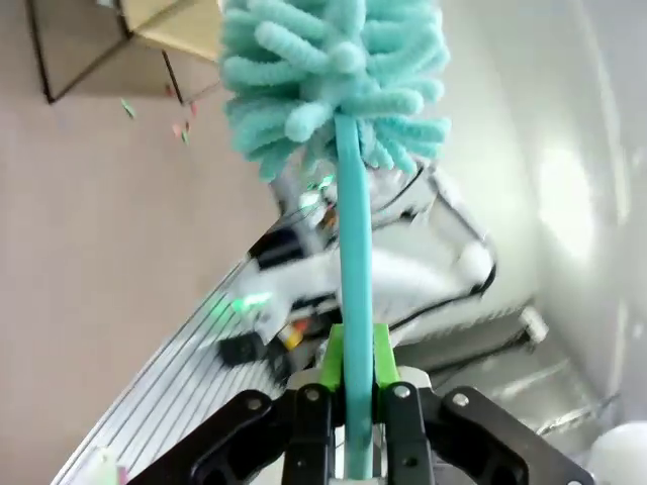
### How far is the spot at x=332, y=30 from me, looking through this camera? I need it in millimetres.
103 mm

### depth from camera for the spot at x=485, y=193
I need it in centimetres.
349 cm

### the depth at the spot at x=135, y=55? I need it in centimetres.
58 cm

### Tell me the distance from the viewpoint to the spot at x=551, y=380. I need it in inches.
109 in

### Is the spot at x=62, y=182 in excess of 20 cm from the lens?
yes

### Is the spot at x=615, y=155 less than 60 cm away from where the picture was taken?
no

